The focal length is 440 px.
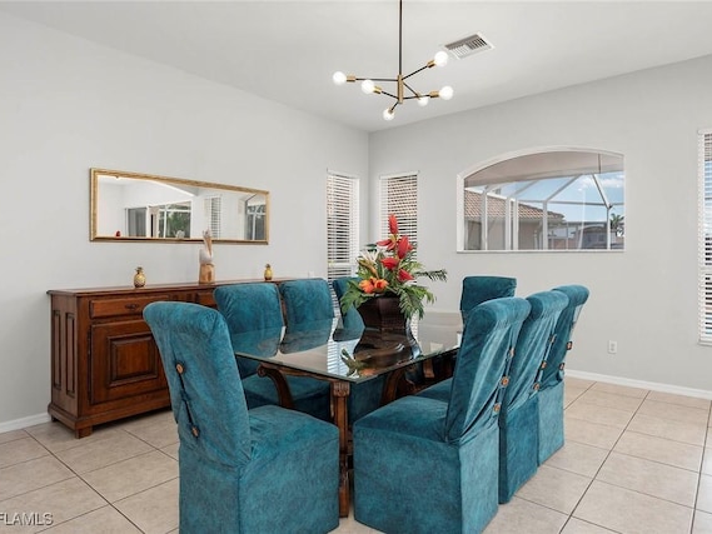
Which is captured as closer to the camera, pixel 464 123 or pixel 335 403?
pixel 335 403

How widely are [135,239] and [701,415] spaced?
4.91 m

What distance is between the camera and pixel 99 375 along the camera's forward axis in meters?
3.24

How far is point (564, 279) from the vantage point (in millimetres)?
4674

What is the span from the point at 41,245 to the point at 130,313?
33.7 inches

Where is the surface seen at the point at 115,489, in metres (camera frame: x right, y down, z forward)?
(-1.31, 1.22, 2.46)

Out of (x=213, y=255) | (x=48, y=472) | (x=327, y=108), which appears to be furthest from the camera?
(x=327, y=108)

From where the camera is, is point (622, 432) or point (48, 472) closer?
point (48, 472)

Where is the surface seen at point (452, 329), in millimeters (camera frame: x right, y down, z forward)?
(656, 426, 3004)

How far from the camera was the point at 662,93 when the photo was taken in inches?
160

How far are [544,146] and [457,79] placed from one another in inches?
49.7

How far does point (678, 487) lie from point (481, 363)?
1.68 metres

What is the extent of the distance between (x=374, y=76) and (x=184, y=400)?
3714mm

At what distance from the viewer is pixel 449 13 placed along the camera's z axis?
3182 millimetres

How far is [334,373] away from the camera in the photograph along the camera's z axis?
1.96 metres

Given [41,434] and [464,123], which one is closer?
[41,434]

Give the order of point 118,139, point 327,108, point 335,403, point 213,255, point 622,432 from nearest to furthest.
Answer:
1. point 335,403
2. point 622,432
3. point 118,139
4. point 213,255
5. point 327,108

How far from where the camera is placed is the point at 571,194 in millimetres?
4773

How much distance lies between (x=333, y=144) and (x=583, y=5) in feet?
11.1

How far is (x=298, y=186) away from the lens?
542 cm

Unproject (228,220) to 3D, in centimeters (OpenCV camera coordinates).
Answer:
(-132, -48, 464)

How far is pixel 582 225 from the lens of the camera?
4.67 meters

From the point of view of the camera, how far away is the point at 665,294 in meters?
4.08
